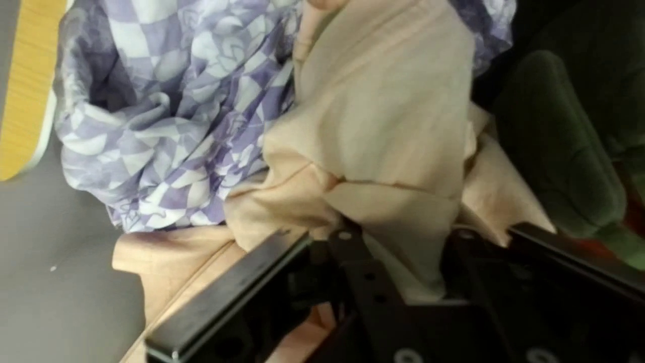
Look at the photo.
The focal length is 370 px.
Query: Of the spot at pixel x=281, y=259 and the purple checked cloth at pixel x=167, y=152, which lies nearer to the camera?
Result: The spot at pixel x=281, y=259 is nearer.
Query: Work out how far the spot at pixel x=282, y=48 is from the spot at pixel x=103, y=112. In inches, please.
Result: My estimate is 3.1 in.
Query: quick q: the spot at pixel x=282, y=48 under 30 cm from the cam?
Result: yes
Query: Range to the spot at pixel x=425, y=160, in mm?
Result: It's roughly 138 mm from the lens.
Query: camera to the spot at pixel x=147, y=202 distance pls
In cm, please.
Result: I'd say 18.7 cm.
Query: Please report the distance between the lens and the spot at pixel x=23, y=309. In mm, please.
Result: The spot at pixel x=23, y=309 sits about 189 mm away.
